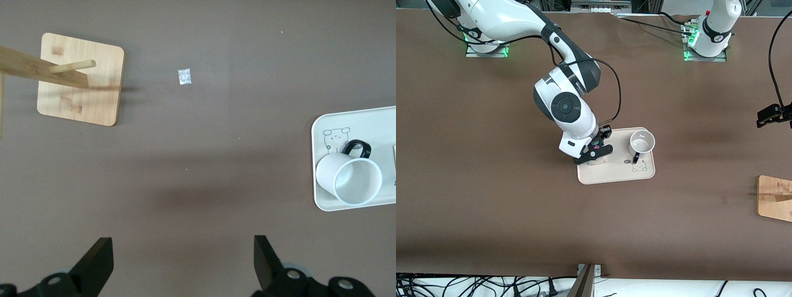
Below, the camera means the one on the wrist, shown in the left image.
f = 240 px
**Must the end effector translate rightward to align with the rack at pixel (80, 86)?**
no

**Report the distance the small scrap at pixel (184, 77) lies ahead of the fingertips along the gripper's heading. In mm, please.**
roughly 342 millimeters

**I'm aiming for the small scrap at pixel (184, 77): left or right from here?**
left

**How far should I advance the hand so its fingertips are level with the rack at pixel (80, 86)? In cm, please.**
roughly 31.3 centimeters

